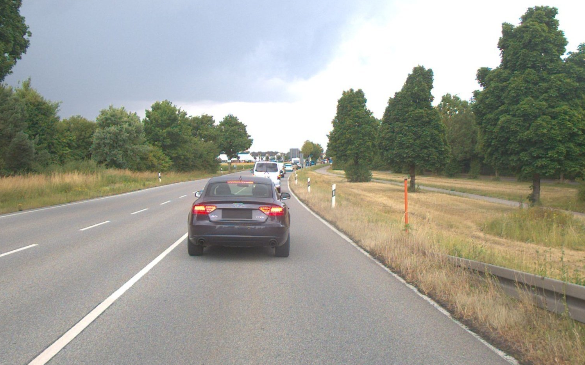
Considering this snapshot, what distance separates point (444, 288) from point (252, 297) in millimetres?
2400

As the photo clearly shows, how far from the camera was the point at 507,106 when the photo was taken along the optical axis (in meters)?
33.0

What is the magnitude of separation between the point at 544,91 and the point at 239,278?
28052 millimetres

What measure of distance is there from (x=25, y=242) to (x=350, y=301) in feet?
27.2

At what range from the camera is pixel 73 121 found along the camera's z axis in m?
65.0

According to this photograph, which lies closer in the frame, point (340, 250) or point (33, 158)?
point (340, 250)

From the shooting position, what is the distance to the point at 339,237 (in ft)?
48.7

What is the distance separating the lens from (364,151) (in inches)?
2841

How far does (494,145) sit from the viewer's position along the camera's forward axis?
33986 millimetres

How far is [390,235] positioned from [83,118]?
201 feet

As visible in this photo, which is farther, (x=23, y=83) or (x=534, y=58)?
(x=23, y=83)

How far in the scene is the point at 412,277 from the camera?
9212 millimetres

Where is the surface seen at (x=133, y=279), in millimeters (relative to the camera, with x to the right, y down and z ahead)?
(-2206, 1285, 8728)

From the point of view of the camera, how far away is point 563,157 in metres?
31.9

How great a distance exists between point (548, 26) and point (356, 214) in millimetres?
19912

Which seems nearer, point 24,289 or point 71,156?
point 24,289

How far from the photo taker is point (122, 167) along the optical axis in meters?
59.7

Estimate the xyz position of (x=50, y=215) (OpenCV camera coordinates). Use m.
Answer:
(-7.90, 1.04, 20.37)

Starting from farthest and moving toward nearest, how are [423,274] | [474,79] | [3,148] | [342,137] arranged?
[342,137]
[3,148]
[474,79]
[423,274]

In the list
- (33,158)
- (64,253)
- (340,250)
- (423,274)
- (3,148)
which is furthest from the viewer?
(3,148)

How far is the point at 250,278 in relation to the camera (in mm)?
9092

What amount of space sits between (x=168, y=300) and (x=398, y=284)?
3.19 metres

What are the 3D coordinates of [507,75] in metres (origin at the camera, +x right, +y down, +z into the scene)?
(11.43, -5.43, 33.84)
